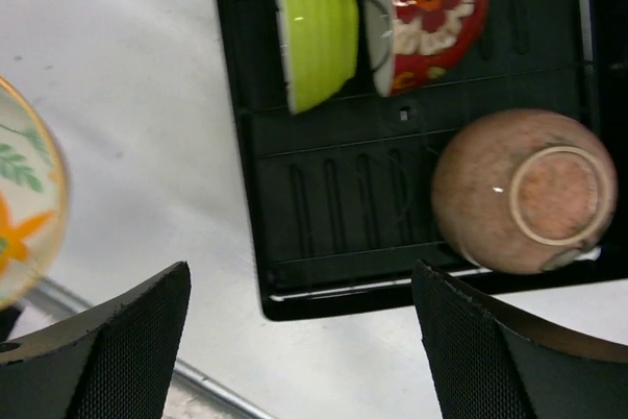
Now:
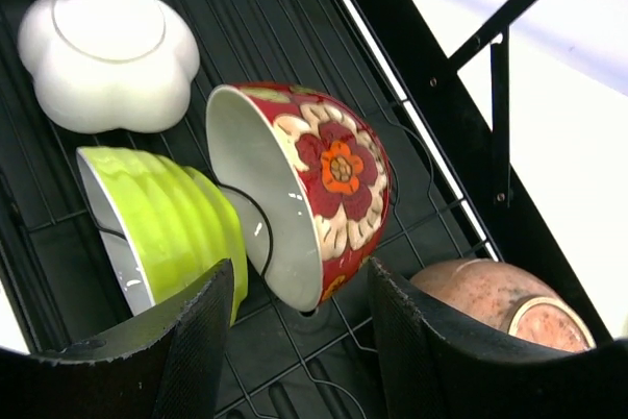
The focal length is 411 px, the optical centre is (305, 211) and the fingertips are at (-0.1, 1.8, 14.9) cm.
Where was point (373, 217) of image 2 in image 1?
[446, 35]
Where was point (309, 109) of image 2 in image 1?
out of view
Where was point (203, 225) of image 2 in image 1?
[329, 15]
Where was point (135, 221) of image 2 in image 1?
[290, 5]
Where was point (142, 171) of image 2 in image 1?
out of view
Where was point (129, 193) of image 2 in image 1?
out of view
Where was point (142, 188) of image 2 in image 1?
out of view
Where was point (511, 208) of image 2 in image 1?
[622, 79]
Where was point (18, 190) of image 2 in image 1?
out of view
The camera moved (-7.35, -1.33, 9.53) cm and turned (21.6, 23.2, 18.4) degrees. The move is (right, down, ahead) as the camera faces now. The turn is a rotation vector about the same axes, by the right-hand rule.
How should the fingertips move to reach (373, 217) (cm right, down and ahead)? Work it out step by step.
In image 1: (446, 35)
Lens distortion: small
Corrected for the turn = (446, 35) rotated by (-21.6, -23.2, -18.4) degrees = (239, 196)
Shift in x = 239 - 373 = -134 px
Pixels from centre = 239 - 305 = -66 px
Depth = (focal length * move right - pixels from centre * move ahead) / shift = (411 * (-7.35) - (-66) * 9.53) / (-134) = (-3020.85 - (-628.98)) / (-134) = -2391.87 / (-134) = 17.8 cm
Right of the camera = (x - centre x) * depth / focal length = (373 - 305) * 17.8 / 411 = 2.9 cm
Down from the camera = (y - centre y) * depth / focal length = (217 - 211) * 17.8 / 411 = 0.3 cm
From the fingertips = (right, down, depth) - fingertips = (2.9, 0.3, 17.8) - (-0.1, 1.8, 14.9) = (3.0, -1.5, 2.9) cm
Between the fingers? no
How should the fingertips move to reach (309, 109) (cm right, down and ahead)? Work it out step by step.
In image 1: out of view, so can't triangulate
Depth by eye: about 17.0 cm
Right of the camera = (x - centre x) * depth / focal length = (309 - 305) * 17.0 / 411 = 0.2 cm
Down from the camera = (y - centre y) * depth / focal length = (109 - 211) * 17.0 / 411 = -4.2 cm
From the fingertips = (right, down, depth) - fingertips = (0.2, -4.2, 17.0) - (-0.1, 1.8, 14.9) = (0.3, -6.0, 2.1) cm
Between the fingers? no
